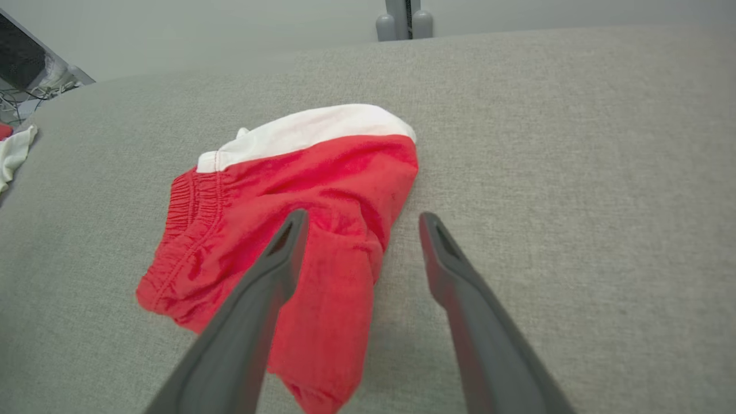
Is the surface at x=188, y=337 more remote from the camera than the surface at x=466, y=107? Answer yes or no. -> no
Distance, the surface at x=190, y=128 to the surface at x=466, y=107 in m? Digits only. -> 0.264
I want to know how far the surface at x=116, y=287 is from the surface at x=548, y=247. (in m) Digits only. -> 0.302
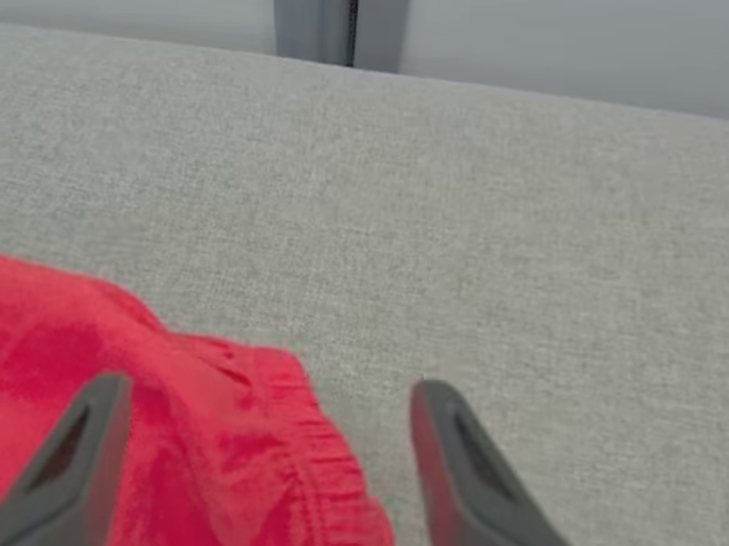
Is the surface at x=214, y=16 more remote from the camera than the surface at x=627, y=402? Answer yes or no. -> yes
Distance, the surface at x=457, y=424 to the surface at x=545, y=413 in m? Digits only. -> 0.145
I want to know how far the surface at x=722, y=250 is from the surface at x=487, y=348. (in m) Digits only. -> 0.100
